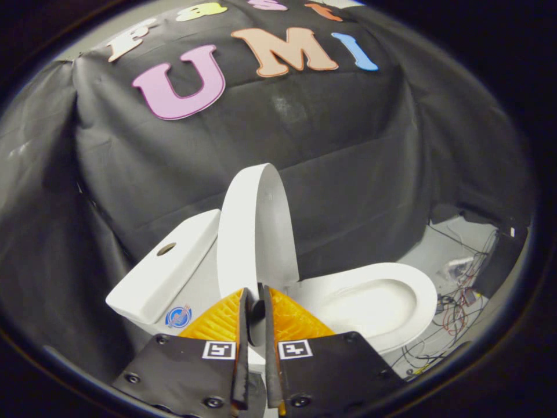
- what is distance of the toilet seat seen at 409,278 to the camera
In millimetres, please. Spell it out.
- three hundred sixty-eight millimetres
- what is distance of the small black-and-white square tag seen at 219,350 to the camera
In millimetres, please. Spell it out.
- fifty-five millimetres
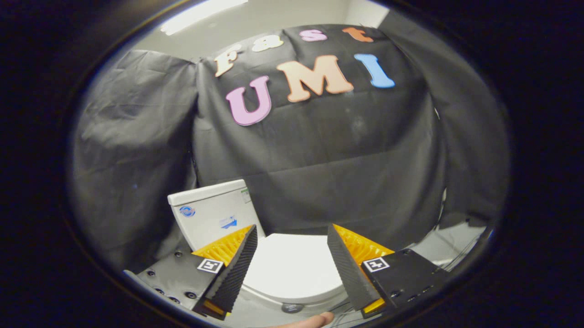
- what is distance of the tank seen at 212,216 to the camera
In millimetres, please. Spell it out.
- four hundred forty-three millimetres
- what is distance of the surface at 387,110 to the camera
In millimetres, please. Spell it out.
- six hundred twelve millimetres
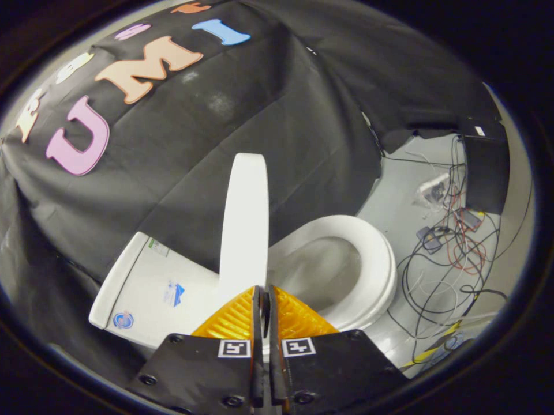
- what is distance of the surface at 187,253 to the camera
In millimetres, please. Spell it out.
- six hundred forty-eight millimetres
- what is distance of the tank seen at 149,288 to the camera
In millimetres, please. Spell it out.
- three hundred eight millimetres
